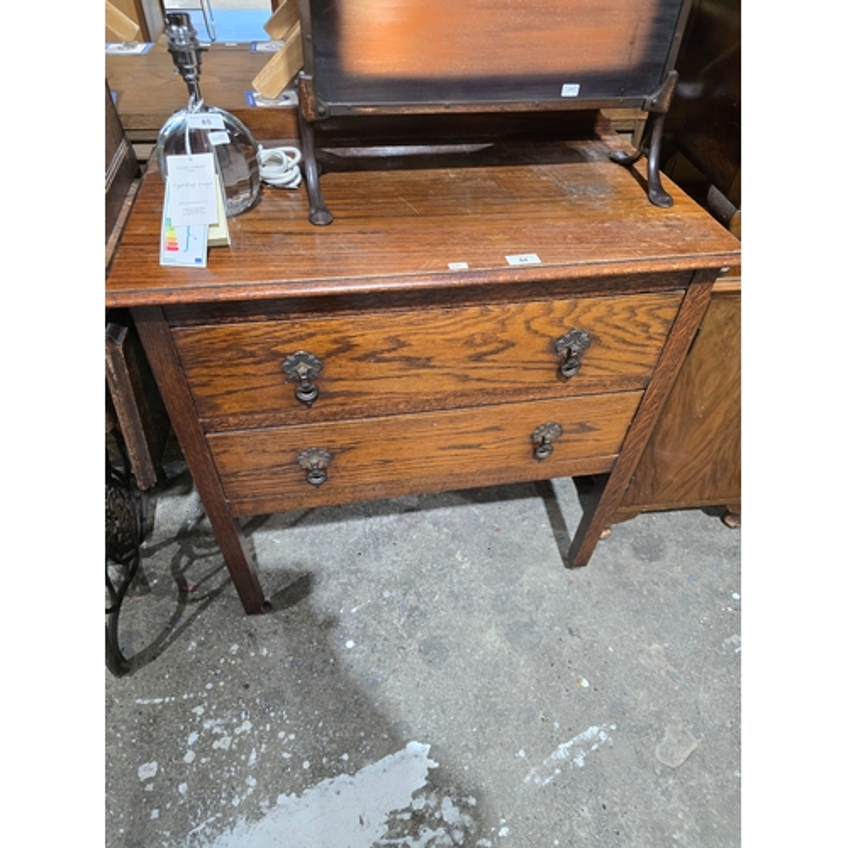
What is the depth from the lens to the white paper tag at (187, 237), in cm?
84.0
